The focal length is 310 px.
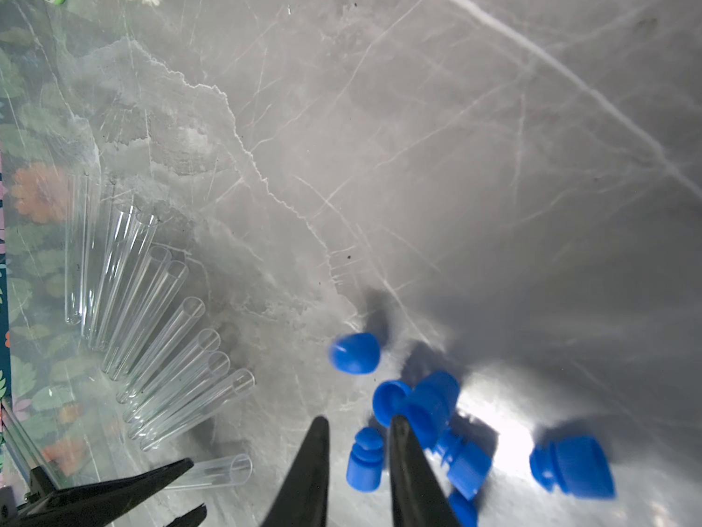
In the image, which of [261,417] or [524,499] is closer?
[524,499]

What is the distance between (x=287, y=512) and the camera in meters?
0.062

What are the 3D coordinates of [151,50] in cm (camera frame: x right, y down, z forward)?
(-15.2, -15.2, 23.4)

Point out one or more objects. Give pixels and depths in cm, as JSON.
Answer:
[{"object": "stopper", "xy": [364, 459], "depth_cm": 13.9}]

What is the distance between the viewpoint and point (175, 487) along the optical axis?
253 mm

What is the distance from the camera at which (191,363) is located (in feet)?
0.751

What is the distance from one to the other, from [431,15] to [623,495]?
6.70 inches

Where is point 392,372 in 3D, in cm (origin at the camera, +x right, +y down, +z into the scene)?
(1.9, 4.5, 14.2)

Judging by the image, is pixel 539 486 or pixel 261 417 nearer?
pixel 539 486

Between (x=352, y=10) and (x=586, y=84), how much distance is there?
10.2 cm

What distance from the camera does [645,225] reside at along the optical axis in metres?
0.093

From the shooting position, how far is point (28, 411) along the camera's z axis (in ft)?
1.574

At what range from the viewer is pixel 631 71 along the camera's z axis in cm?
9.2

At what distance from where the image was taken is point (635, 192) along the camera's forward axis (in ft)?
0.308

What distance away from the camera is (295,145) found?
0.536 feet

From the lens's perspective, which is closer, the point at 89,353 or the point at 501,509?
the point at 501,509

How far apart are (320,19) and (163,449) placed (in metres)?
0.309

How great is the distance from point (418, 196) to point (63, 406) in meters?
0.503
